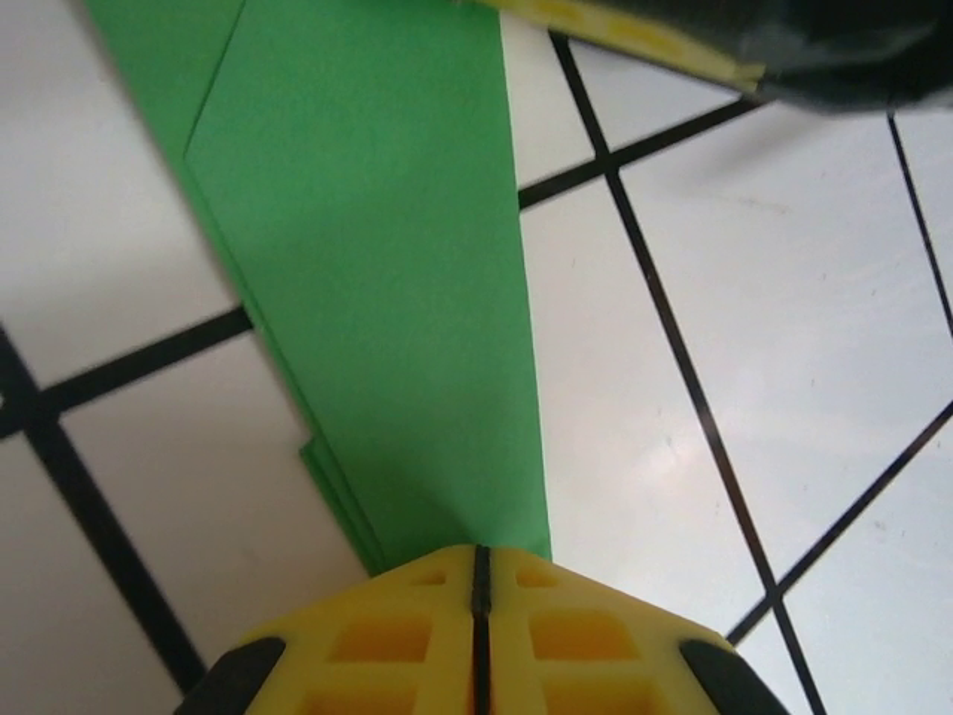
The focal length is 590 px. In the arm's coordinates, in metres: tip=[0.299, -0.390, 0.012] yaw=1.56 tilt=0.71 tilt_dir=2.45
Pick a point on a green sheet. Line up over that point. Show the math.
Green sheet: pixel (332, 133)
Going straight down, the gripper lands at: (472, 570)
Error right in the image ~ -0.025 m
Error up in the image ~ 0.068 m
Image right, in the arm's axes = (cos(yaw), sin(yaw)) = (cos(1.56), sin(1.56)) = (0.011, 1.000)
Image up, in the arm's axes = (-sin(yaw), cos(yaw)) = (-1.000, 0.011)
Move = error right * image right + error up * image up = -0.025 * (0.011, 1.000) + 0.068 * (-1.000, 0.011) = (-0.068, -0.024) m
New position = tip + move = (0.299, -0.390) + (-0.068, -0.024) = (0.231, -0.414) m
Length of the move = sqrt((-0.068)**2 + (-0.024)**2) = 0.072 m
Lined up before the move (within 0.02 m)? 0.072 >= 0.02, so no
